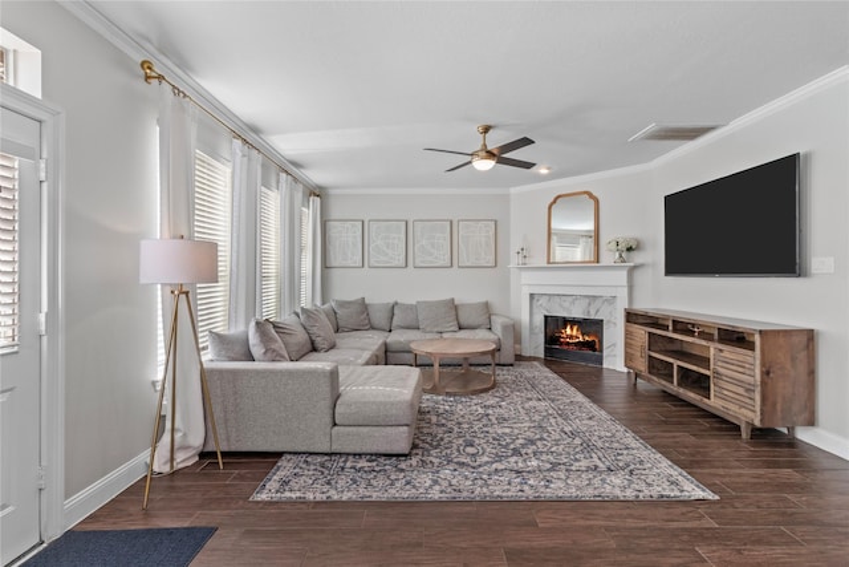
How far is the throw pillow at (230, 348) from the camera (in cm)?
321.5
